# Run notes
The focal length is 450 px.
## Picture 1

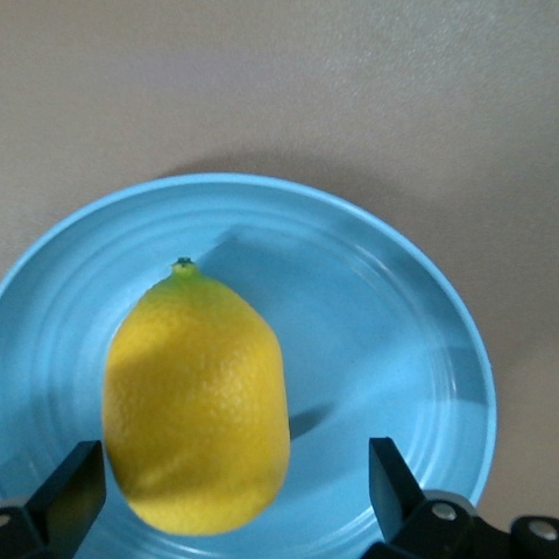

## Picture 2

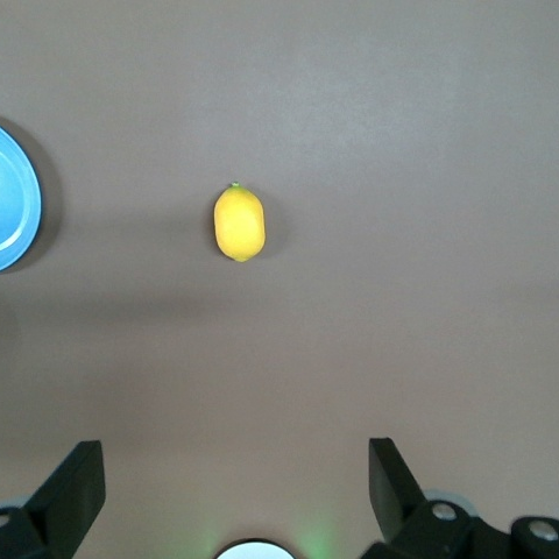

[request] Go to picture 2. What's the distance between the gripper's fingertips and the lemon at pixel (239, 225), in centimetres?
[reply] Approximately 37.0 centimeters.
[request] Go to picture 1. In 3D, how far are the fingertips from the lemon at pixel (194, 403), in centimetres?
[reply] My estimate: 4.9 centimeters.
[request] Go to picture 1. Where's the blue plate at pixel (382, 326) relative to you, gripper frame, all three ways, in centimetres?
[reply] Head 5.5 centimeters right, 4.1 centimeters up and 1.2 centimeters forward.
